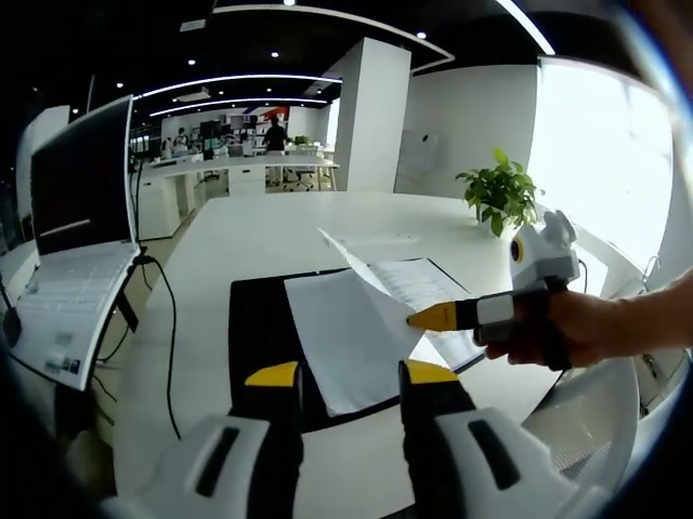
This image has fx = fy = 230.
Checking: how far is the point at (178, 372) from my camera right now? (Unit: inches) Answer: Looks like 8.9 in.
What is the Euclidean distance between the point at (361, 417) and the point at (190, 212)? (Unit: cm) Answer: Estimated: 345.2 cm.
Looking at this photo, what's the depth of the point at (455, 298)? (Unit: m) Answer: It's about 0.435 m away.
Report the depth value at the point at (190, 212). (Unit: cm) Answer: Around 264.1 cm.
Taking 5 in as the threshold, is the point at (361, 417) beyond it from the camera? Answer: Yes
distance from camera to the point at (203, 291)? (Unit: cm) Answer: Around 38.6 cm.
